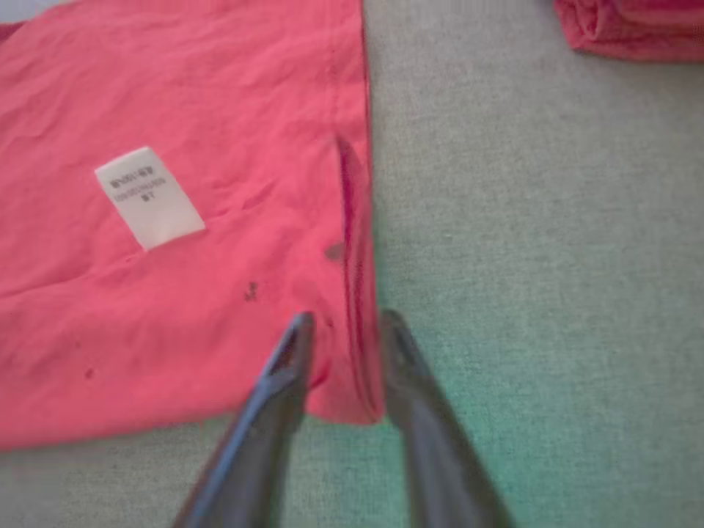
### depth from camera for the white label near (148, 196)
125 millimeters

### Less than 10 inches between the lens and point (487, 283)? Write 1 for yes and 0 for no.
1

